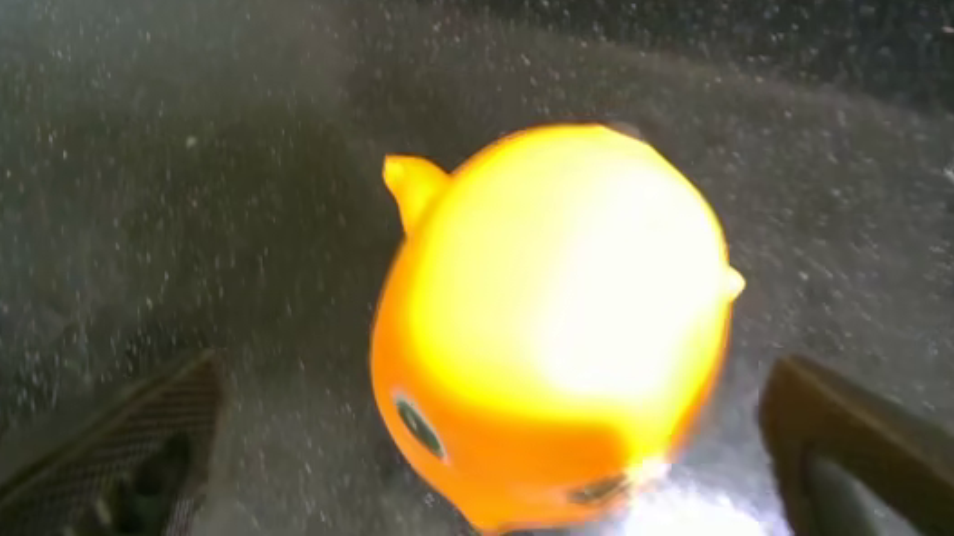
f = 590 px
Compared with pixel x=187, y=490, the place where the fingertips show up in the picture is higher.
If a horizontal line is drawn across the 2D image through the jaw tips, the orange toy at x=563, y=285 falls above it.
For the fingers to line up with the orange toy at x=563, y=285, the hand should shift 1.5 centimetres right.
